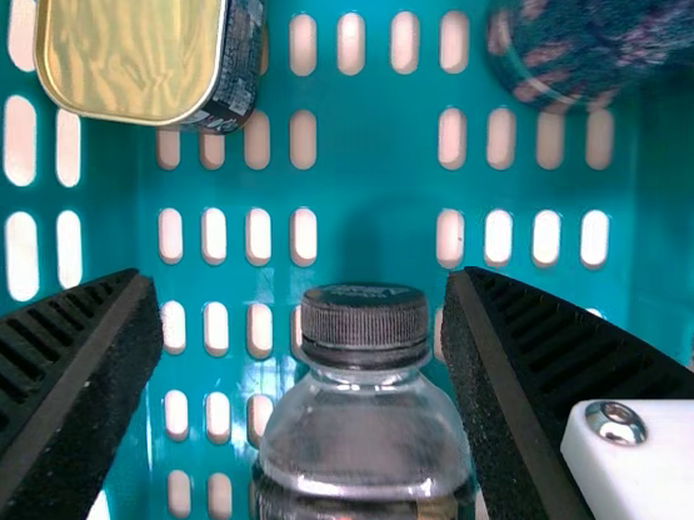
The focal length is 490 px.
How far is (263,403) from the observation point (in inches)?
7.85

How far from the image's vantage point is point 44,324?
9.4 cm

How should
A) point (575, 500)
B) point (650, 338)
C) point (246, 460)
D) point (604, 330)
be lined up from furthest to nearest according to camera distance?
point (246, 460), point (650, 338), point (604, 330), point (575, 500)

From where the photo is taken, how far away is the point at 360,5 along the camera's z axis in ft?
0.574

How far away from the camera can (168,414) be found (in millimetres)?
202

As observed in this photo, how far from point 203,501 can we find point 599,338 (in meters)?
0.180

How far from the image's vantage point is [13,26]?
13.2 cm

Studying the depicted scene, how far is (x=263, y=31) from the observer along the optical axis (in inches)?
6.78

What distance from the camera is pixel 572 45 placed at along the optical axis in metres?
0.123

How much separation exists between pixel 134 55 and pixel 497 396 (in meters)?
0.129

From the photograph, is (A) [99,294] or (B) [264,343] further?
(B) [264,343]

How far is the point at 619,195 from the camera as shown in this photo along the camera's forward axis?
0.181 m

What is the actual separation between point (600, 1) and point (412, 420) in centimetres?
11.3

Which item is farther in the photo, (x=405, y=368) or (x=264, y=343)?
(x=264, y=343)

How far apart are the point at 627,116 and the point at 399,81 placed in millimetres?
84

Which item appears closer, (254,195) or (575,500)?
(575,500)

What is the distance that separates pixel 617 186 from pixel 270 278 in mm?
135

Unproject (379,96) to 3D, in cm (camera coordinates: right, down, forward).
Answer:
(1.2, -6.1, 17.9)

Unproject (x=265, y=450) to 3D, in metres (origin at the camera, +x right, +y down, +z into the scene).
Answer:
(-0.024, 0.055, 0.143)

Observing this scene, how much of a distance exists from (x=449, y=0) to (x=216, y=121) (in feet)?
0.312

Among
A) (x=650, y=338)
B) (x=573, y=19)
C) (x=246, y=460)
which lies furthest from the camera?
(x=246, y=460)

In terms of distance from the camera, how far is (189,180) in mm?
187

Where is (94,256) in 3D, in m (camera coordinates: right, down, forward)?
(-0.089, -0.001, 0.169)
